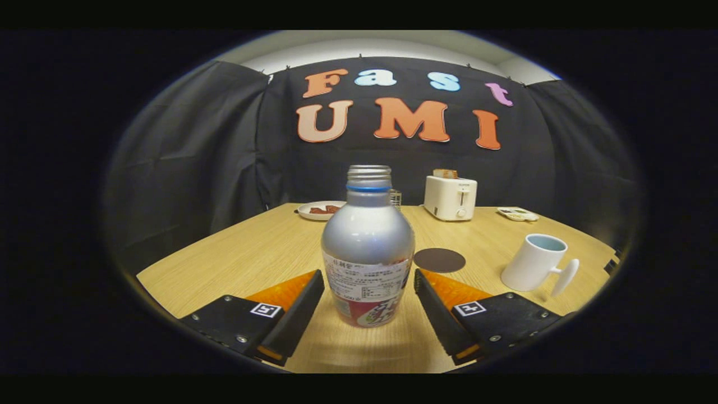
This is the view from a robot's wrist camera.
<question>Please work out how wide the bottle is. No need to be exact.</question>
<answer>3 inches.</answer>
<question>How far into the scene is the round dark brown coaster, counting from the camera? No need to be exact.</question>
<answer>12 inches.</answer>
